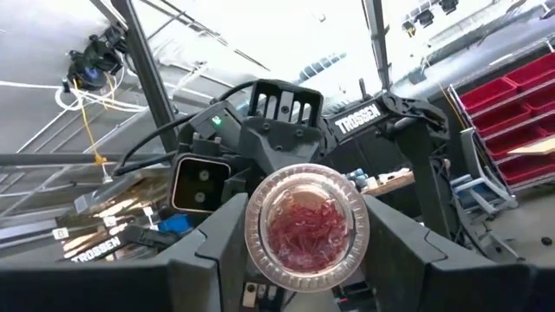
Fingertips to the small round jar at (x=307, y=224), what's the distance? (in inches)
0.7
